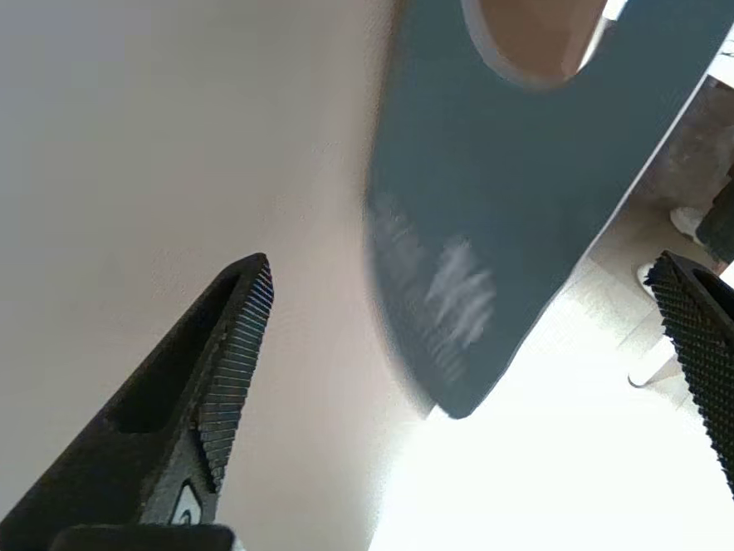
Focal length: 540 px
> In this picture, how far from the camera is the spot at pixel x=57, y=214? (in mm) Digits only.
179
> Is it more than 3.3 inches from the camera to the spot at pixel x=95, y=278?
yes
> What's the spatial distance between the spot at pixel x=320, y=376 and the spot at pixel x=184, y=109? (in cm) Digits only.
20
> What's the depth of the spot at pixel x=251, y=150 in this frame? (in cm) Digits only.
19
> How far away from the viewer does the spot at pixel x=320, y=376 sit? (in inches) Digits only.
13
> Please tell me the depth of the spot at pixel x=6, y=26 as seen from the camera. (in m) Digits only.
0.14
